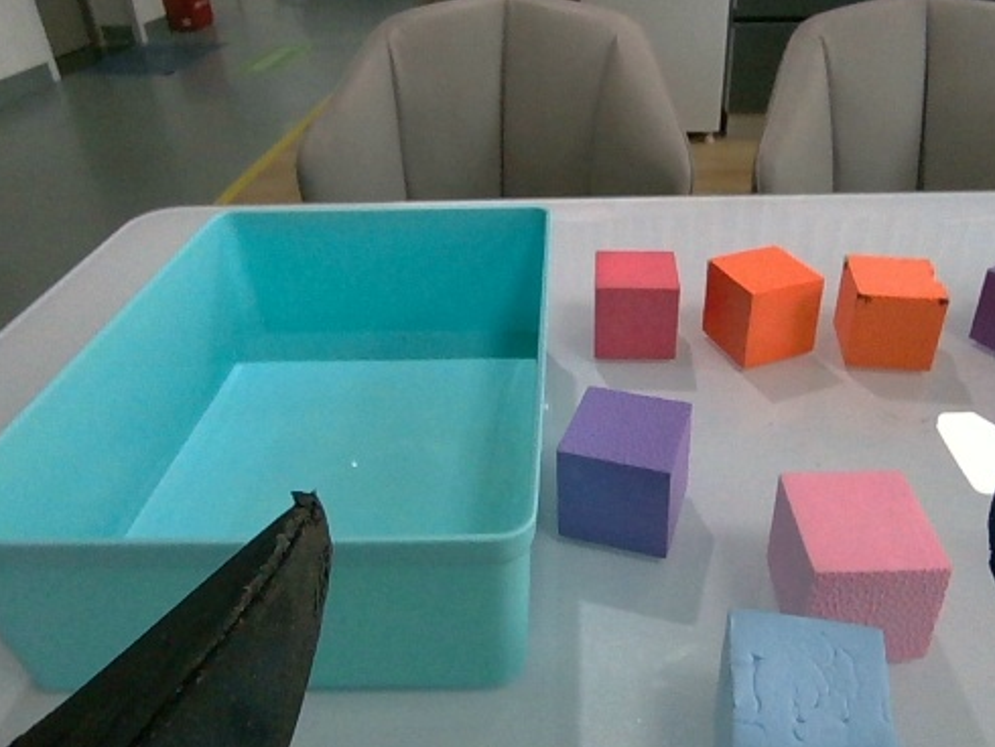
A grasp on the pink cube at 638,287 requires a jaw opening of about 0.06 meters.
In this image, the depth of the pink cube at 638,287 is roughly 0.56 meters.
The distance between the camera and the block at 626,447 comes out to 0.40 meters.
